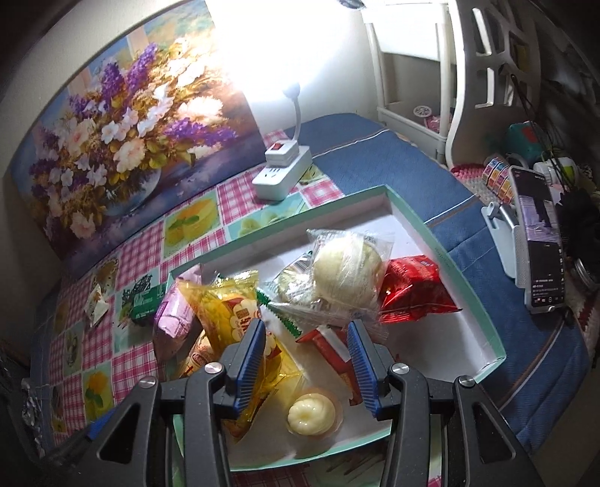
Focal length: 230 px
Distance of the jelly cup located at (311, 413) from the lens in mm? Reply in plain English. The jelly cup located at (311, 413) lies at roughly 138 mm from the camera.
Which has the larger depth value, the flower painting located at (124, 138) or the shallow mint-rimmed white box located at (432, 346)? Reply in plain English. Between the flower painting located at (124, 138) and the shallow mint-rimmed white box located at (432, 346), the greater distance from the camera belongs to the flower painting.
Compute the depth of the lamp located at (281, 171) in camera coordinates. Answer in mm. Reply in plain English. The camera is separated from the lamp located at (281, 171) by 315 mm.
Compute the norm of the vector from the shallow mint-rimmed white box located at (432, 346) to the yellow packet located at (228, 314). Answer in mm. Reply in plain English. Measured point to point, the shallow mint-rimmed white box located at (432, 346) and the yellow packet located at (228, 314) are 173 mm apart.
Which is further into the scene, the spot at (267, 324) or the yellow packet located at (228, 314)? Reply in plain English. Ranking the spot at (267, 324) and the yellow packet located at (228, 314) by depth, the farther comes out as the spot at (267, 324).
